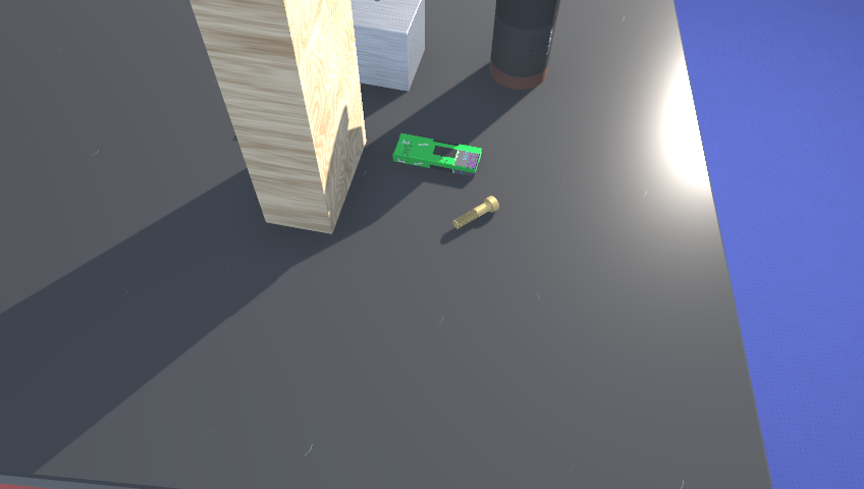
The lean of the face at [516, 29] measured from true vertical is 0°.
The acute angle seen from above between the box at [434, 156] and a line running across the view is 14°.
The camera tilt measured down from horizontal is 55°.
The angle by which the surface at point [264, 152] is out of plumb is 0°.
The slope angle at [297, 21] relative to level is 90°.
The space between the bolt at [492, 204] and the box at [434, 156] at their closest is 1.1 inches.
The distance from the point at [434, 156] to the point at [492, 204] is 2.7 inches.
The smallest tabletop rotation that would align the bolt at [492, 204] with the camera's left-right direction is 35°.
